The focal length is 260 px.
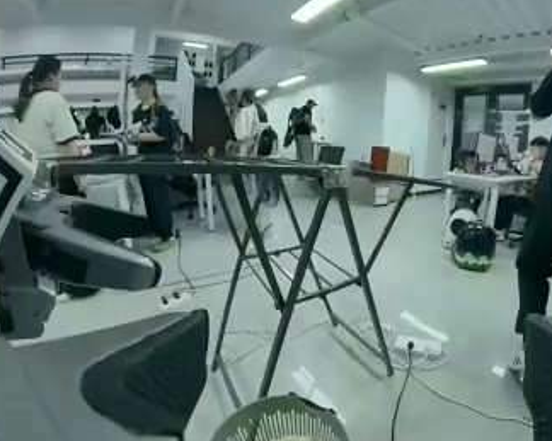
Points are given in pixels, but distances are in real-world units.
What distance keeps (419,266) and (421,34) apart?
371.0 cm

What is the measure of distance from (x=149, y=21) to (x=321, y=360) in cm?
456.1

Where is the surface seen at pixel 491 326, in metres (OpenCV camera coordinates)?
(1.176, 0.659, 1.095)

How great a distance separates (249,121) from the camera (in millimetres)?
2627

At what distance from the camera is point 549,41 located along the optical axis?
1706 millimetres

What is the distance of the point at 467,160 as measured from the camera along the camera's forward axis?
89.58 inches

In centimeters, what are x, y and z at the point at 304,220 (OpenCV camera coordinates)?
(37.1, 0.2, 350.8)

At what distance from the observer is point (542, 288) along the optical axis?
0.65 m

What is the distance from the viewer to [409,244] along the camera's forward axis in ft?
7.98

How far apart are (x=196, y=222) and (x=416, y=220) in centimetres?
302.5

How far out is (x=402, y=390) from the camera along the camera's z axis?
884 millimetres

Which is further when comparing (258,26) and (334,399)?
(258,26)

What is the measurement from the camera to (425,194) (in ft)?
16.90

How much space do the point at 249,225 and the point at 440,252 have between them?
229.3 cm

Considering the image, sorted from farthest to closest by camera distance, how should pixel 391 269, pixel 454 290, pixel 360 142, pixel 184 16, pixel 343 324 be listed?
pixel 360 142 → pixel 184 16 → pixel 391 269 → pixel 454 290 → pixel 343 324

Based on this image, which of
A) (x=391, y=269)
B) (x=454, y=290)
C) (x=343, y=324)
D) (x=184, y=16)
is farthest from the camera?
(x=184, y=16)

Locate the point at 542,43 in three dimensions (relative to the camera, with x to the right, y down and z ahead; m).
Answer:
(3.522, -2.507, 1.808)

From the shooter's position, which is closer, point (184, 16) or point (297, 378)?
point (297, 378)

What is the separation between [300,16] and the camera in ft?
8.24

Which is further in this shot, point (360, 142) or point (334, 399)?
point (360, 142)

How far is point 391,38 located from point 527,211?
3506mm

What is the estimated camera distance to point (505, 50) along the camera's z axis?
2.36 m

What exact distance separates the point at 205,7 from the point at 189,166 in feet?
13.40
